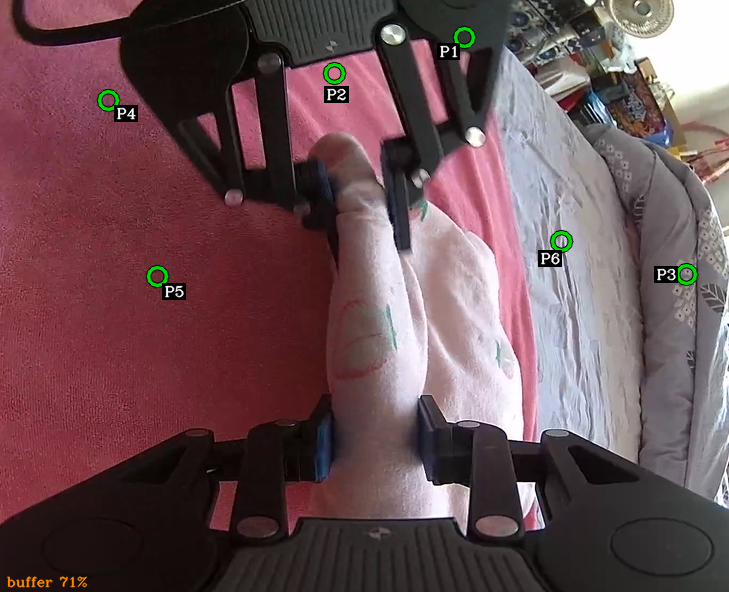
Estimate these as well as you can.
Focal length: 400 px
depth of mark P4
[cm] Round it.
17
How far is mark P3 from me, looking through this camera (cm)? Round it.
67
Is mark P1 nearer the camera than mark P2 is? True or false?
true
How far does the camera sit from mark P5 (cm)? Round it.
17
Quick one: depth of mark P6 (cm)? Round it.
53
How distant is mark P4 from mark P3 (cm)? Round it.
97
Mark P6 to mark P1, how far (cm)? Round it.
50
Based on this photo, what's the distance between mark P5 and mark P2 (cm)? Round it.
21
